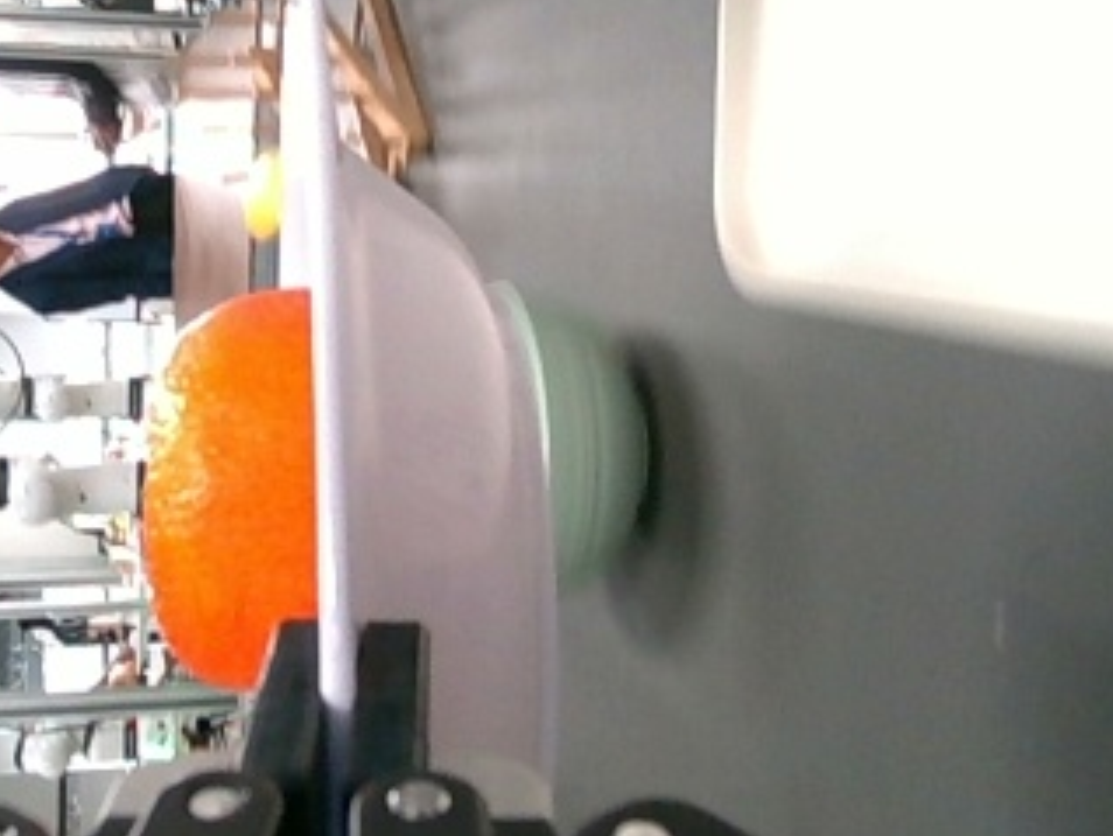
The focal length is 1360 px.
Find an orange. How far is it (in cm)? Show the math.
Location: (236, 414)
Edge pixels: (225, 303), (233, 687)
Size in pixels = sqrt((233 - 225)^2 + (687 - 303)^2) = 384 px
Physical size: about 5.7 cm
Distance from the camera = focal length * physical size / size in pixels = 1360 * 5.7 / 384 = 20.2 cm
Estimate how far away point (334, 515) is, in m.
0.152
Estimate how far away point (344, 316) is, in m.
0.167
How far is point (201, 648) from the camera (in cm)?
19.5
